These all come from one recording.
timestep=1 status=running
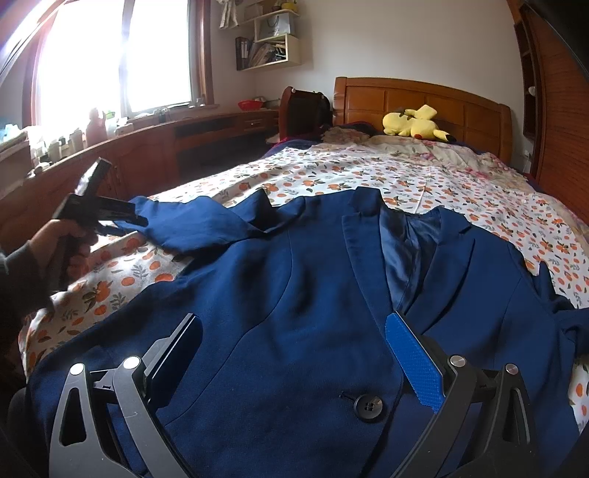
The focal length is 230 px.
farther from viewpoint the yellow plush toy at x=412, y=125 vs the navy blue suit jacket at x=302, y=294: yellow plush toy
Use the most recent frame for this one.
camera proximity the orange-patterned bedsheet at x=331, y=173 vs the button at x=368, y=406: button
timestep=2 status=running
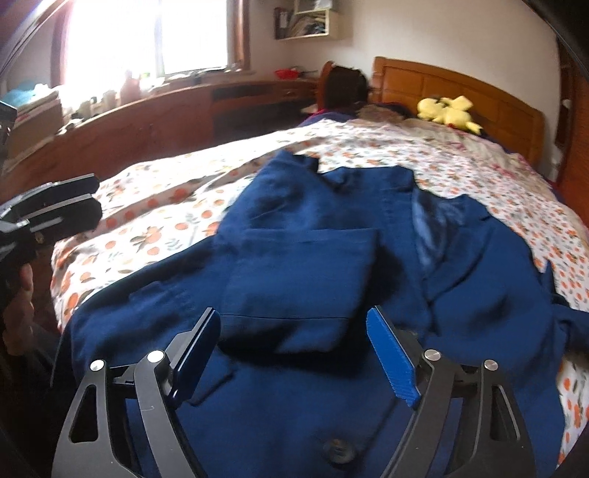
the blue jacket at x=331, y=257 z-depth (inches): 8
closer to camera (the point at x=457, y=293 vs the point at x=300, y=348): point at x=300, y=348
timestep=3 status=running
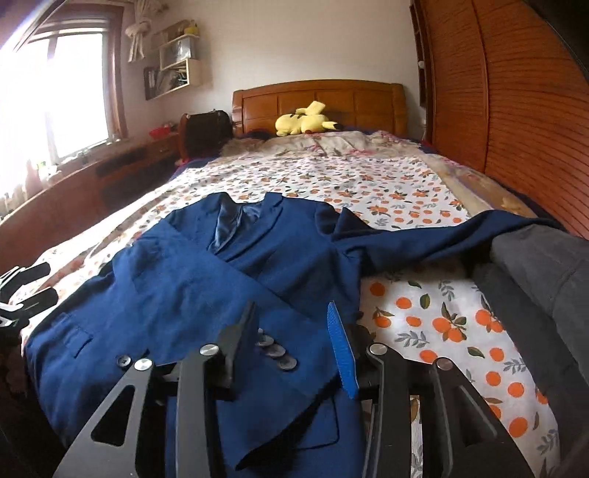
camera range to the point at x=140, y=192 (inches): 52
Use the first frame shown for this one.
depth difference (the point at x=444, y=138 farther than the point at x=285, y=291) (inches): 33
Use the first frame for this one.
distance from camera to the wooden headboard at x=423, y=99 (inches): 48
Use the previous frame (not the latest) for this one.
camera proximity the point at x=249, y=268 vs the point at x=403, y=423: point at x=403, y=423
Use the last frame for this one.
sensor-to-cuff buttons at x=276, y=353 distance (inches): 7
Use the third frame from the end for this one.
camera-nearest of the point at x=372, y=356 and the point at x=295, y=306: point at x=372, y=356
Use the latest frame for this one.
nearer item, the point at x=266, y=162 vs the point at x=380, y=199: point at x=380, y=199
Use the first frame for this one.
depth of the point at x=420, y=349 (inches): 3
